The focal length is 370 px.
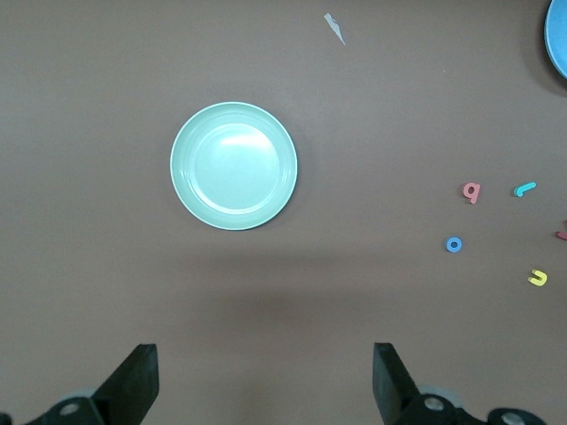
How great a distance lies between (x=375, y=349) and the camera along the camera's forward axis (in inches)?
5.83

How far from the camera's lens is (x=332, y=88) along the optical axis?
57.3 centimetres

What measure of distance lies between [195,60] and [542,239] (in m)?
0.634

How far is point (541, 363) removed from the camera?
2.026 ft

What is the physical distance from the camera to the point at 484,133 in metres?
0.575

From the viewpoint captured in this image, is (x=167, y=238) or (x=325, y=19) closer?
(x=325, y=19)

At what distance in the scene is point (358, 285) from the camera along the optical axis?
60.9cm

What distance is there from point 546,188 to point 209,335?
0.609 meters

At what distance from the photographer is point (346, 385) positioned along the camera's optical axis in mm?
631

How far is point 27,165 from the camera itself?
59.8 centimetres

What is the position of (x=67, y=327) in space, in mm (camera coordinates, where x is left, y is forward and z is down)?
(372, 630, 198)

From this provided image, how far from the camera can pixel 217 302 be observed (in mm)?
618

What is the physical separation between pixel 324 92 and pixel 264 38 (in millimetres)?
125

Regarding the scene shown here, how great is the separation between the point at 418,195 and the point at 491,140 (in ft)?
0.476

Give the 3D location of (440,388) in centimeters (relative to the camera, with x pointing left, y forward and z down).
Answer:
(-27.3, 62.7, 30.8)

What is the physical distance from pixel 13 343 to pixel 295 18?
2.365 ft

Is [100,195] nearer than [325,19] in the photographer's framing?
No

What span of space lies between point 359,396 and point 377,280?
0.693 ft

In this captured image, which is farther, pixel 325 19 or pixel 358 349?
pixel 358 349

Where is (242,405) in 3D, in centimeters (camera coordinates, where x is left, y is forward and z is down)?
(7.1, 63.9, 34.0)

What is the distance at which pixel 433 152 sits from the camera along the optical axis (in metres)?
0.581
